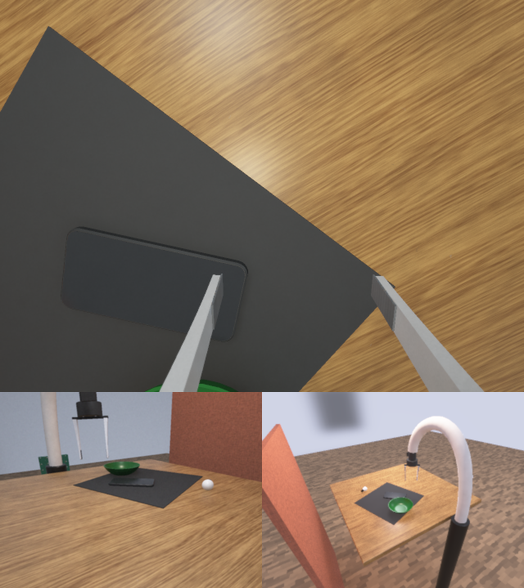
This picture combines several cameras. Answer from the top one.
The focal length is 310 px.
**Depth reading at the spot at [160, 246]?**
about 24.3 cm

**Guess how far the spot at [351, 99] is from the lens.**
about 22.6 cm

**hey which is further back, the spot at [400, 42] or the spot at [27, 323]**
the spot at [27, 323]

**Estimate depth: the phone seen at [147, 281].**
about 24.7 cm

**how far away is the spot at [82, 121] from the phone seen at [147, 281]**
about 13.5 cm

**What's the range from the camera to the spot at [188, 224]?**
about 24.6 cm

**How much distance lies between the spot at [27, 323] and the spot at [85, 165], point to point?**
about 15.3 cm

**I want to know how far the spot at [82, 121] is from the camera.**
about 23.5 cm

